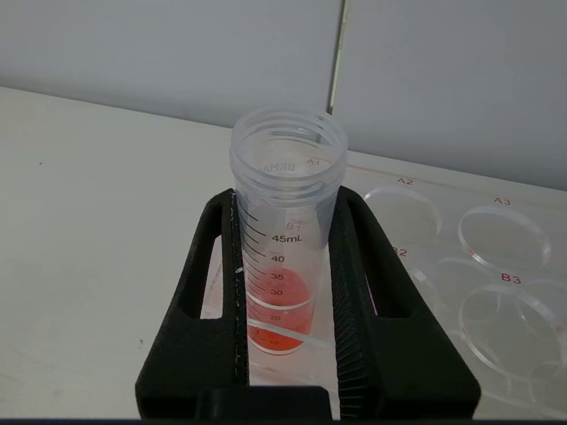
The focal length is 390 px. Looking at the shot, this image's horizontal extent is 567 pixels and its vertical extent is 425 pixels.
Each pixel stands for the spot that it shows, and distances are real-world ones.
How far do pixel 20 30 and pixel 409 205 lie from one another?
32.4 centimetres

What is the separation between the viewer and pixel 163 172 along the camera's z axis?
0.262 metres

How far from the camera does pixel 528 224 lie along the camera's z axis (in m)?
0.238

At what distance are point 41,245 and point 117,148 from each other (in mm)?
92

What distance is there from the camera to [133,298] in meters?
0.198

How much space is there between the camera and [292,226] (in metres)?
0.132

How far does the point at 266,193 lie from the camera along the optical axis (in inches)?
4.88

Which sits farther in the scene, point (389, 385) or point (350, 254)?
point (350, 254)

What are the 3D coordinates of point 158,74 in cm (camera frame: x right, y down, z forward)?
(-9.7, -10.7, 29.1)

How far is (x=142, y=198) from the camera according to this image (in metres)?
0.246

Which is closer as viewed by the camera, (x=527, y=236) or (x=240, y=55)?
(x=527, y=236)

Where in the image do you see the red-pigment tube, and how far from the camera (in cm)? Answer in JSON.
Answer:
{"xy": [287, 195], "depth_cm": 12.3}

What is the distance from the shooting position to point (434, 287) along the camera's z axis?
0.207 meters

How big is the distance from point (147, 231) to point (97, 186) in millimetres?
58

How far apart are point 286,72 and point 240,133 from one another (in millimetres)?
149

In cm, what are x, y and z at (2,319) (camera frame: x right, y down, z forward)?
(-14.7, 5.6, 18.7)

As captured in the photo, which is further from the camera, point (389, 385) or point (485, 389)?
point (485, 389)

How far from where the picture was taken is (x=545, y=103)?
0.789 feet
